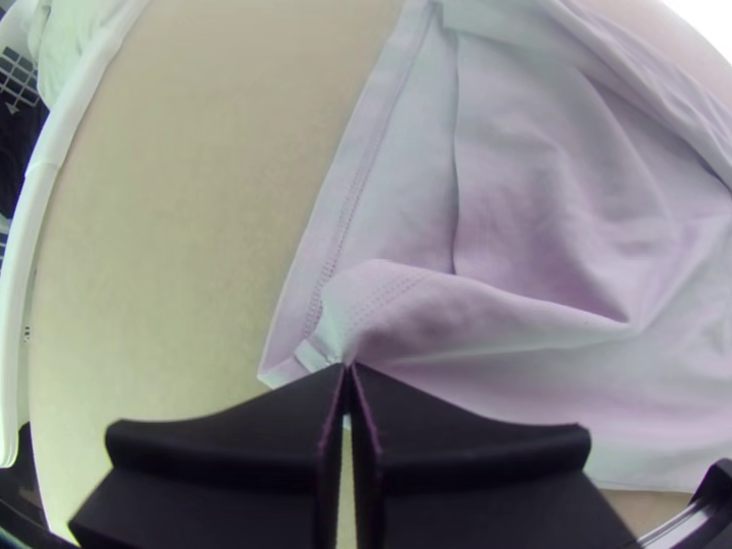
Which one is less deep in the scene, pixel (340, 28) or pixel (502, 488)?
pixel (502, 488)
Which one is less deep in the scene, pixel (273, 176) or pixel (356, 286)?
pixel (356, 286)
Which one is less deep in the scene, pixel (431, 334) or pixel (632, 154)?
pixel (431, 334)
Give the depth of pixel (487, 368) relative to the camera.
~14 cm
If you stretched a string from pixel (487, 368) straight to pixel (273, 176), how long would it be?
~13 cm
Quick check: how far is pixel (340, 28) from pixel (632, 154)?
~19 cm
